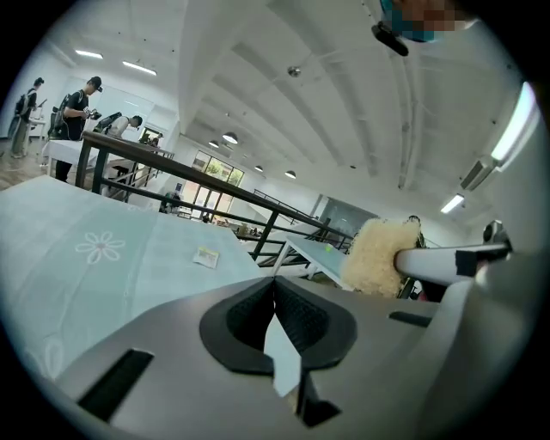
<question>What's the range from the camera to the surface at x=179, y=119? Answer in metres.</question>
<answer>2.93 metres</answer>
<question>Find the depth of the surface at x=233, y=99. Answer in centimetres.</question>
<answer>301 centimetres</answer>
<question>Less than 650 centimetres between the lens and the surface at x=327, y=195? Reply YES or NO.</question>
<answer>YES</answer>
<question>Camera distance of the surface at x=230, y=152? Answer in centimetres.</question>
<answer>580 centimetres</answer>
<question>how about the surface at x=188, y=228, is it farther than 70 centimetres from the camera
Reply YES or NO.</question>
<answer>NO</answer>
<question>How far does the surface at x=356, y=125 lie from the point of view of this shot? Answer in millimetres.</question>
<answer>2368 millimetres</answer>
